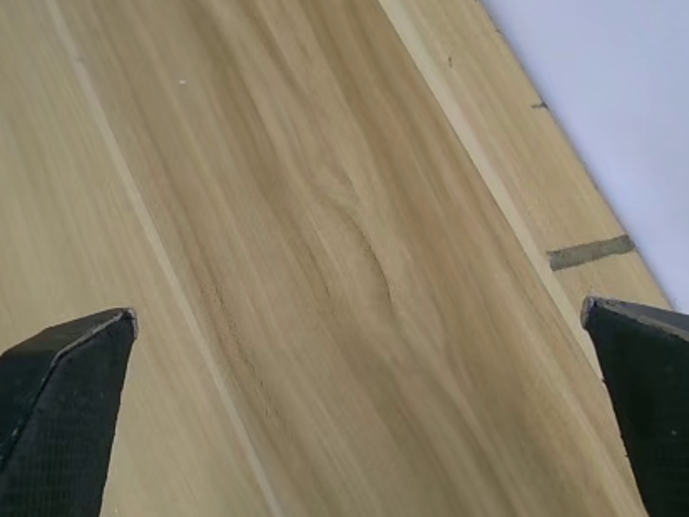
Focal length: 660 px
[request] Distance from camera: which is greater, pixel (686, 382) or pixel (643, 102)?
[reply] pixel (643, 102)
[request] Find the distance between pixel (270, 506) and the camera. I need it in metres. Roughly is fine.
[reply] 0.22 meters
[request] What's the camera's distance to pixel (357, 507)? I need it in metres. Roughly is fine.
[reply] 0.23 meters
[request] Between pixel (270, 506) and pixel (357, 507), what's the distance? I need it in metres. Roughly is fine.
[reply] 0.03 meters
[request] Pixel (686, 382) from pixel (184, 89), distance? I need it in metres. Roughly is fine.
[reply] 0.22 meters
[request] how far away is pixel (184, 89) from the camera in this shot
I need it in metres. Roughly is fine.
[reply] 0.26 meters
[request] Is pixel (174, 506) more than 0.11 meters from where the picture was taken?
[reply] yes
